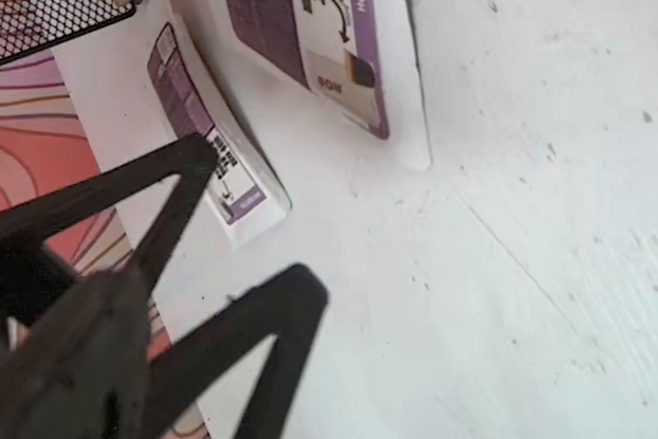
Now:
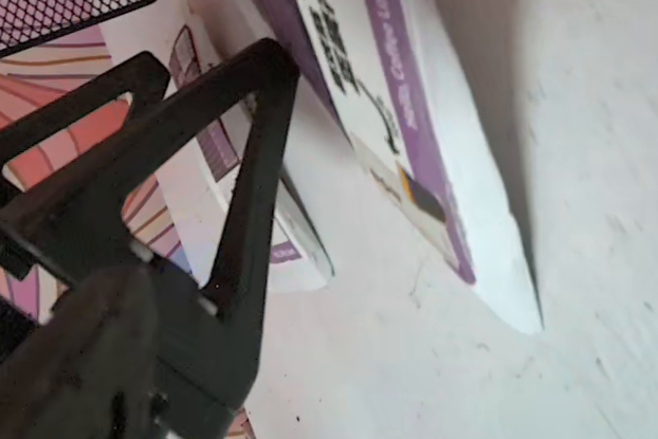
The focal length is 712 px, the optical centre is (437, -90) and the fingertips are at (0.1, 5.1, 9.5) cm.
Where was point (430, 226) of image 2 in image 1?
[362, 98]
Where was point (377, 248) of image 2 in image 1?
[324, 161]
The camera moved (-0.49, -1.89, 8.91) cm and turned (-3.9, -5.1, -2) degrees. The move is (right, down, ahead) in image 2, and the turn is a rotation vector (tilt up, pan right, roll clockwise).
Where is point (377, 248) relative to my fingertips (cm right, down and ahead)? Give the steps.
Match in image 1: (324, 161)
Lens distortion: small
Corrected for the turn = (324, 161) rotated by (3.9, 5.1, 2) degrees = (382, 103)
Parallax in y = 103 - 248 = -145 px
Pixels from centre = 103 - (-90) = 193 px
Depth = (focal length * move down - pixels from centre * move ahead) / parallax = (712 * (-1.89) - 193 * 8.91) / (-145) = (-1345.68 - 1719.63) / (-145) = -3065.31 / (-145) = 21.1 cm
Right of the camera ≈ -1.8 cm
Down from the camera ≈ 9.4 cm
From the fingertips = (right, down, depth) - fingertips = (-1.8, 9.4, 21.1) - (0.1, 5.1, 9.5) = (-1.9, 4.3, 11.6) cm
If I closed now, would that point be between the fingertips? no
